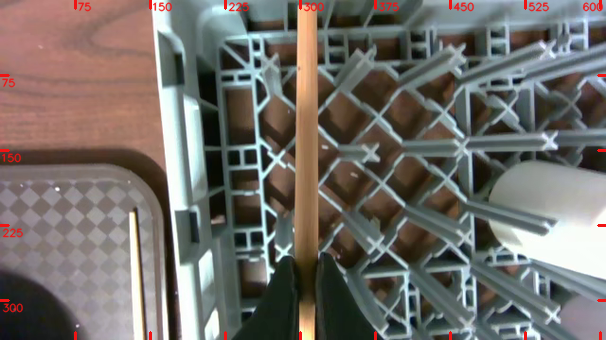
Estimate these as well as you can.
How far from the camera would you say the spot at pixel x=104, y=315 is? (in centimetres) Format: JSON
{"value_cm": 26.1}
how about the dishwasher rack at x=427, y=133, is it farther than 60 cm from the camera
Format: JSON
{"value": false}
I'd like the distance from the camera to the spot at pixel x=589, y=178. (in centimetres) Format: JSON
{"value_cm": 19.5}
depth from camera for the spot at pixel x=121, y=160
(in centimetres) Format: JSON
{"value_cm": 25.7}
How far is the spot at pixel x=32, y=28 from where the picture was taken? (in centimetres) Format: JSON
{"value_cm": 24.7}
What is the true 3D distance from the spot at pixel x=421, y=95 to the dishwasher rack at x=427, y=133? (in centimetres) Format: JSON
{"value_cm": 3.3}
